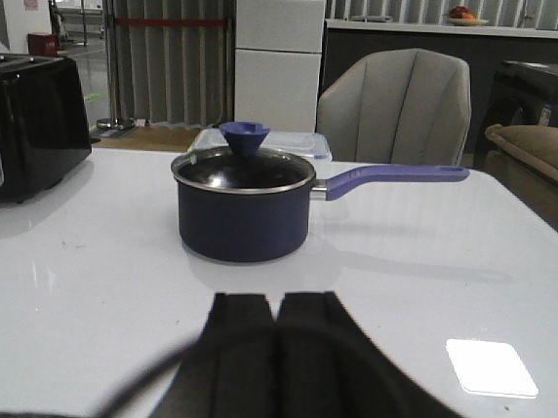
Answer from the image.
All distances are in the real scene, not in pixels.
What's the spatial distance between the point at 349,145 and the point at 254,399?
1577 mm

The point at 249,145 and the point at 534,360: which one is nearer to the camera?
the point at 534,360

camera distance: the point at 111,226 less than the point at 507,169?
yes

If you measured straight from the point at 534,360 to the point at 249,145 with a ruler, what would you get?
349 mm

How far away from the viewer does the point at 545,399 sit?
380 mm

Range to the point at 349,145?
1621 mm

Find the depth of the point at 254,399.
82 mm

